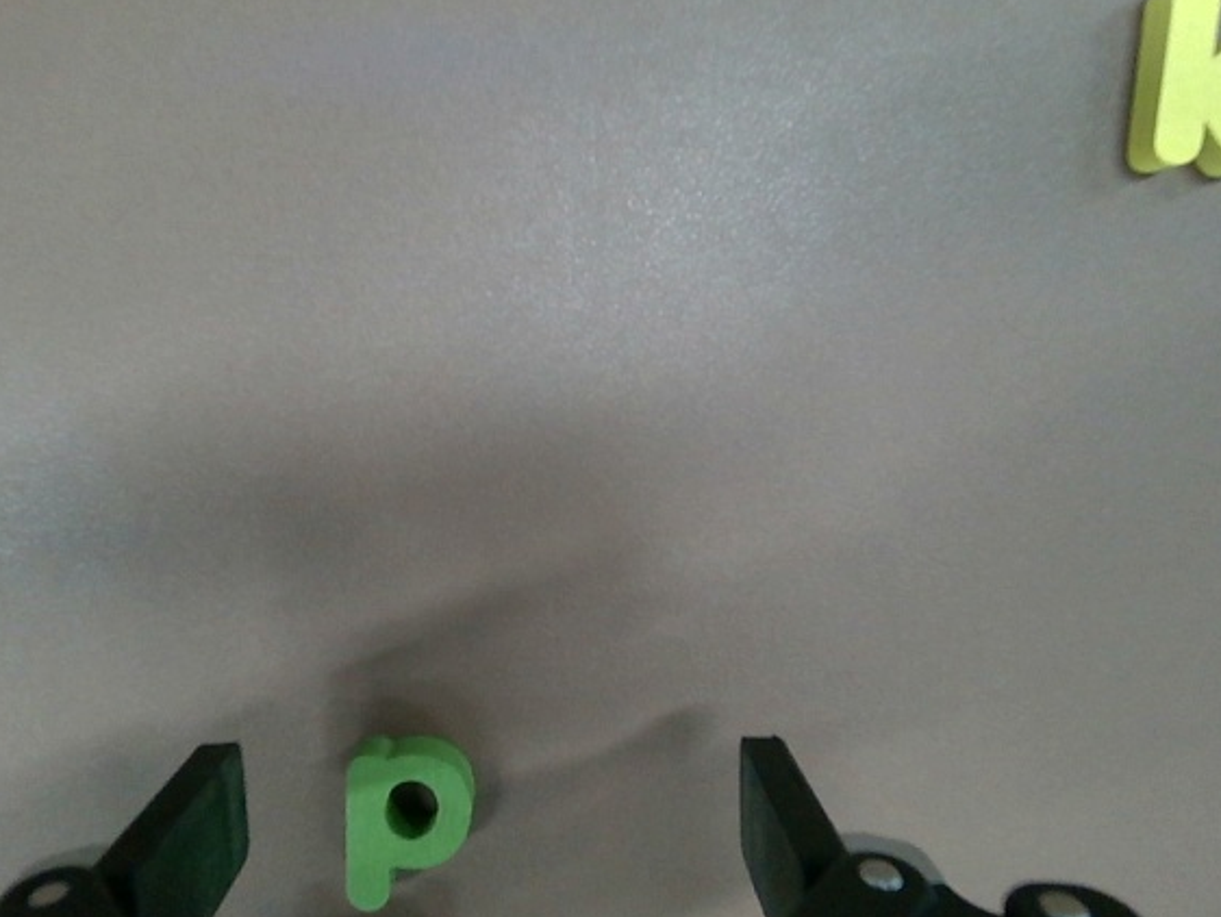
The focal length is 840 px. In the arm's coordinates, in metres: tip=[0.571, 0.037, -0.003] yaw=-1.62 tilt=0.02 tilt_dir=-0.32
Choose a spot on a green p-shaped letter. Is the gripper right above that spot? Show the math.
Green p-shaped letter: pixel (407, 785)
Where the gripper would land: (495, 744)
Error right in the image ≈ -0.018 m
Error up in the image ≈ -0.008 m
Image right, in the arm's axes = (cos(yaw), sin(yaw)) = (cos(-1.62), sin(-1.62)) = (-0.049, -0.999)
Image up, in the arm's axes = (-sin(yaw), cos(yaw)) = (0.999, -0.049)
Move = error right * image right + error up * image up = -0.018 * (-0.049, -0.999) + (-0.008) * (0.999, -0.049) = (-0.007, 0.018) m
Target = tip + move = (0.571, 0.037) + (-0.007, 0.018) = (0.564, 0.055) m
Length of the move = sqrt((-0.007)^2 + 0.018^2) = 0.019 m
Lined up (within 0.02 m)? 0.019 < 0.02, so yes
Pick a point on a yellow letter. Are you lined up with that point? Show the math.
Yellow letter: pixel (1185, 118)
Where the gripper would land: (495, 744)
Error right in the image ≈ 0.128 m
Error up in the image ≈ 0.118 m
Image right, in the arm's axes = (cos(yaw), sin(yaw)) = (cos(-1.62), sin(-1.62)) = (-0.049, -0.999)
Image up, in the arm's axes = (-sin(yaw), cos(yaw)) = (0.999, -0.049)
Move = error right * image right + error up * image up = 0.128 * (-0.049, -0.999) + 0.118 * (0.999, -0.049) = (0.112, -0.134) m
Target = tip + move = (0.571, 0.037) + (0.112, -0.134) = (0.683, -0.097) m
Length of the move = sqrt(0.112^2 + (-0.134)^2) = 0.175 m
Lined up (within 0.02 m)? 0.175 >= 0.02, so no
